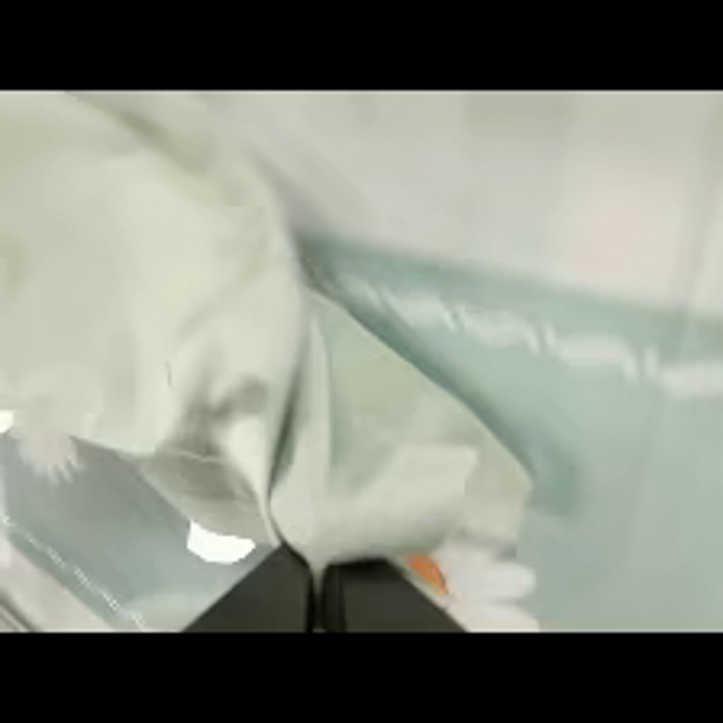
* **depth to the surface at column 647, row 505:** 24.8cm
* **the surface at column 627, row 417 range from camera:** 24.6cm
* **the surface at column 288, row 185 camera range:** 31.7cm
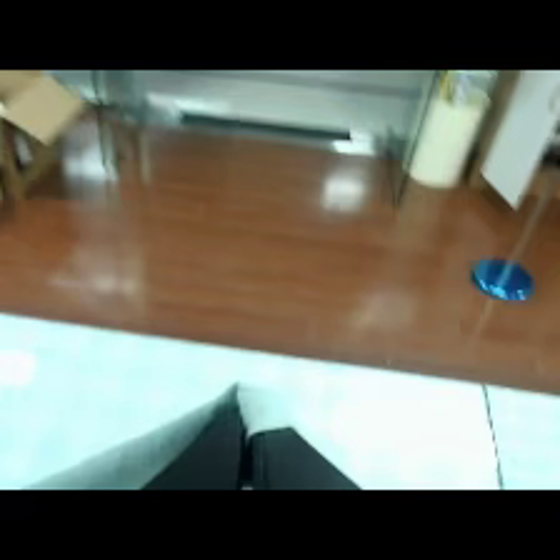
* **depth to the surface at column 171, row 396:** 85.1cm
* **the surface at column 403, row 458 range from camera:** 81.2cm
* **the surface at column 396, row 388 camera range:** 89.9cm
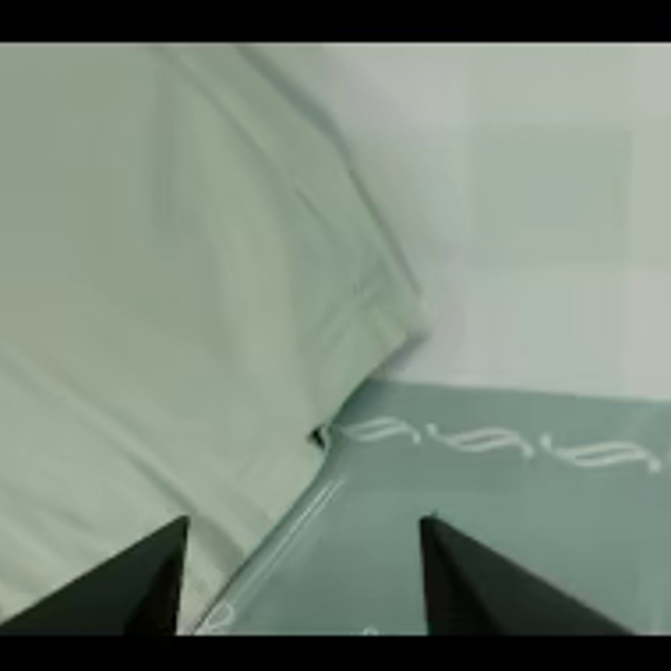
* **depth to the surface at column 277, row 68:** 24.7cm
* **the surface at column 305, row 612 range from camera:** 32.3cm
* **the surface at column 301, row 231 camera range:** 26.5cm
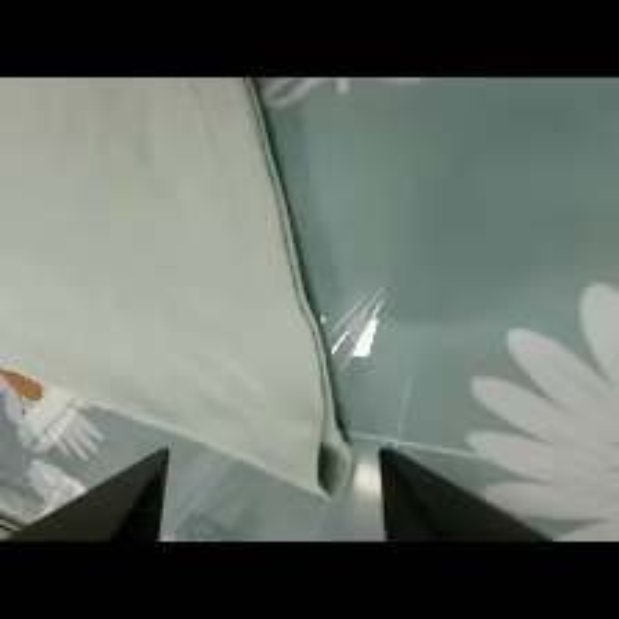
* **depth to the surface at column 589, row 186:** 12.9cm
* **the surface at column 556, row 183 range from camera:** 13.2cm
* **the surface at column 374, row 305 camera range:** 17.8cm
